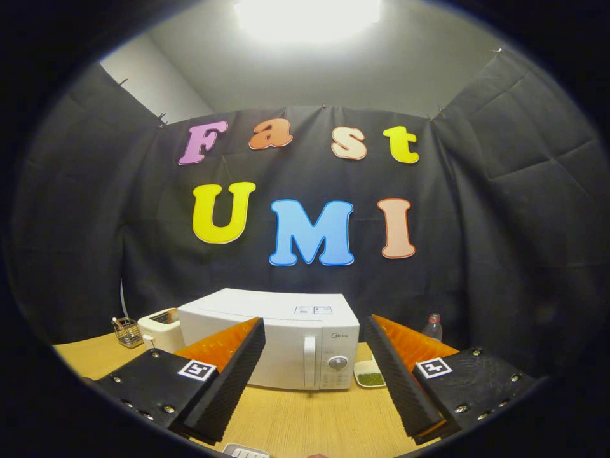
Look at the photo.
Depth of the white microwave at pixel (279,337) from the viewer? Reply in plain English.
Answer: The camera sees the white microwave at pixel (279,337) at a depth of 13.1 inches.
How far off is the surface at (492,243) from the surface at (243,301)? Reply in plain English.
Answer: Taking depth into account, the surface at (243,301) and the surface at (492,243) are 33.7 inches apart.
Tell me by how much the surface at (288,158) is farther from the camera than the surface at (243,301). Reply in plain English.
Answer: The front-to-back separation from the surface at (243,301) back to the surface at (288,158) is 17.4 inches.
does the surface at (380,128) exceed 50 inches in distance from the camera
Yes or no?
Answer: No
